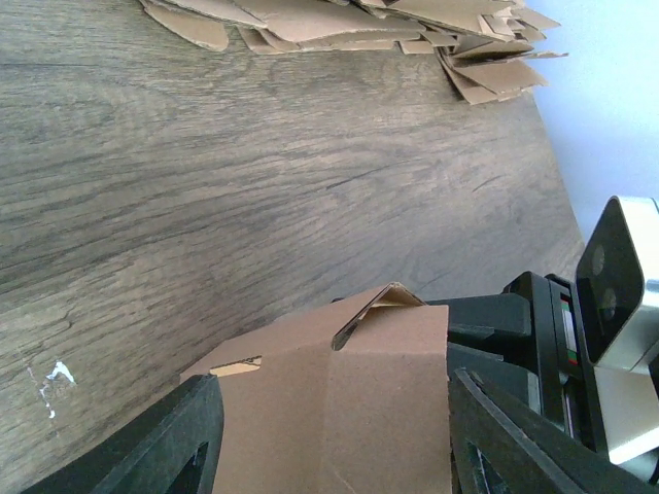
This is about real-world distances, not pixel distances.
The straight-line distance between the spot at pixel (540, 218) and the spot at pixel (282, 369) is 46 centimetres.
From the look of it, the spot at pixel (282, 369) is 13 centimetres from the camera.
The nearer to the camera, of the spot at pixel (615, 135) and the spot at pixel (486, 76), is the spot at pixel (486, 76).
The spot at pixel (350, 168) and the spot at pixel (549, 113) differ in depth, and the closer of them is the spot at pixel (350, 168).
